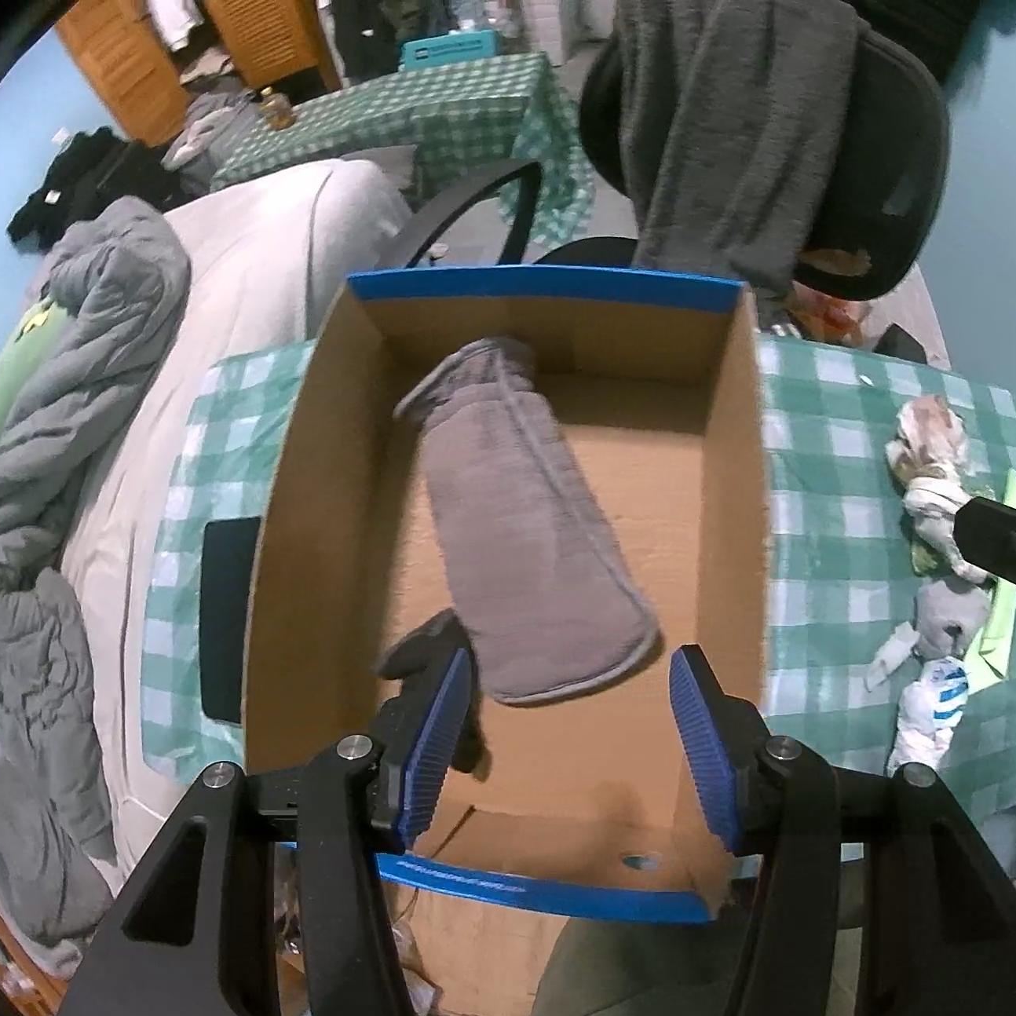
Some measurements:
Estimate the physical length of the grey garment located at (x=545, y=597) from the picture.
20.8 cm
From the camera, how far is the cardboard box located at (x=584, y=820)?
26.7 cm
Not the length, the width: how wide is the grey garment located at (x=545, y=597)?
9.2 cm
